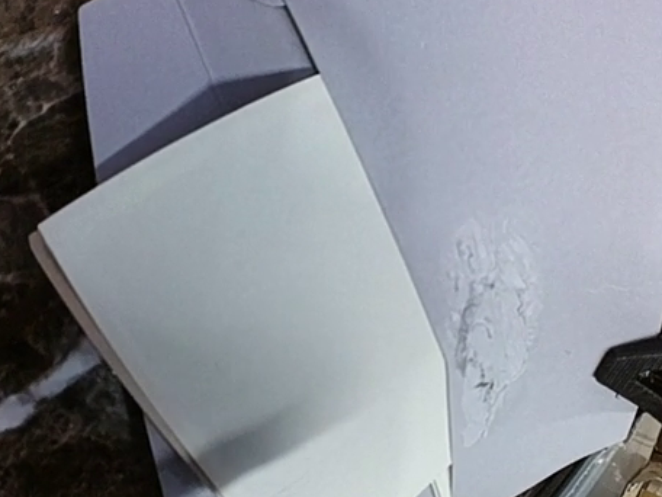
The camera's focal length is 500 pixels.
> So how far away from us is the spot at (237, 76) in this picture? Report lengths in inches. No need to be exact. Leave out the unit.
3
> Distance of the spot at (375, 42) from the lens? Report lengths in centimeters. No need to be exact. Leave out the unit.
9
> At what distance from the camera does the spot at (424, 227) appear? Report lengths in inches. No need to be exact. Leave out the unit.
4
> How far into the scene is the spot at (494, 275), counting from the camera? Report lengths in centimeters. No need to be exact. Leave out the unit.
12
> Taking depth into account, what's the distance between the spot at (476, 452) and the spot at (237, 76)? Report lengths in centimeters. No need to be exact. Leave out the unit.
15
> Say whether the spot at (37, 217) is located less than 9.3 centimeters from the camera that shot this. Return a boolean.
true
